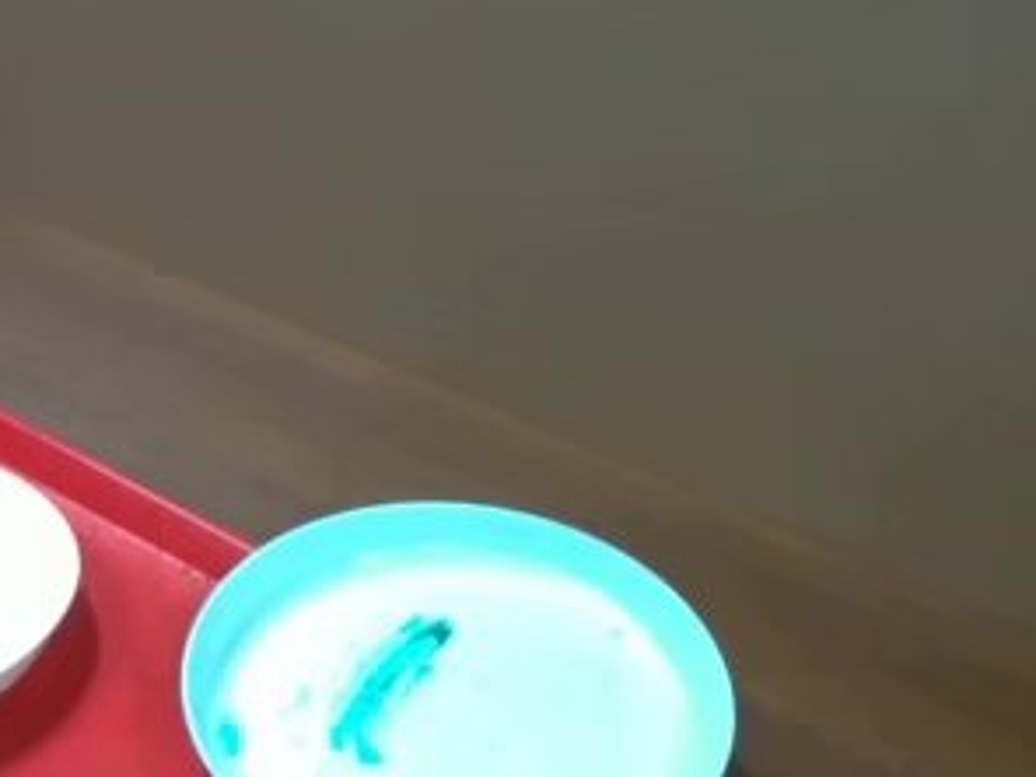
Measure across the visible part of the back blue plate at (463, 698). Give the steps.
Physical size ~ 18.2 cm
Opposite edges: (187, 705), (733, 705)
Size in the image = 733 - 187 = 546 px
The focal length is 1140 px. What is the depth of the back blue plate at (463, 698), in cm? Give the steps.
Depth = focal length * physical size / size in the image = 1140 * 18.2 / 546 = 38.0 cm
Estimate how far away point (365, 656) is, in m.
0.407
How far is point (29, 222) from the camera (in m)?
0.766
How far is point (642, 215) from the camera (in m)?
0.622
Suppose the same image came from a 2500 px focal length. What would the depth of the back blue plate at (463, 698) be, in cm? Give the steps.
Depth = focal length * physical size / size in the image = 2500 * 18.2 / 546 = 83.3 cm
